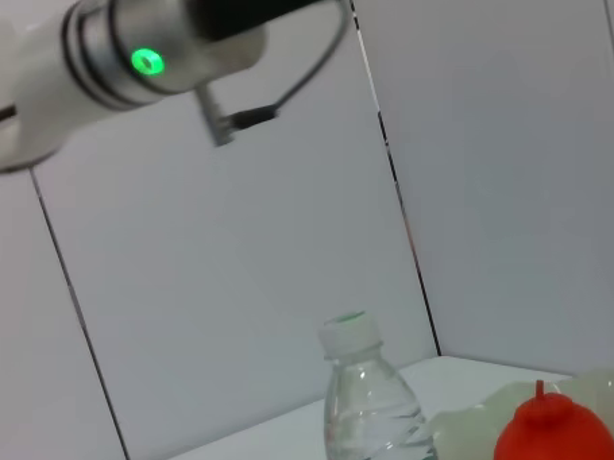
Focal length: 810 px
<question>Could you estimate how far the bottle is from the camera?</question>
<answer>16.8 inches</answer>
<question>Could you estimate how far the cap is from the camera?</question>
<answer>16.7 inches</answer>
<question>Roughly how long would you say the cap is?</question>
<answer>1.2 inches</answer>
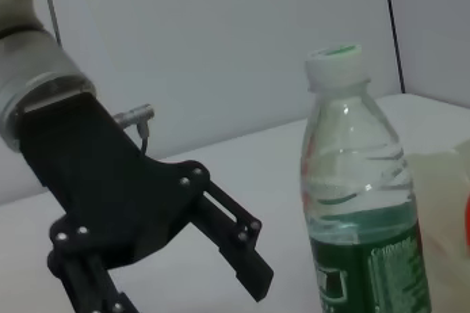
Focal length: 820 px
<question>Could you estimate how far the bottle is from the camera?</question>
<answer>16.3 inches</answer>
<question>Could you estimate how far the cap is from the camera?</question>
<answer>16.3 inches</answer>
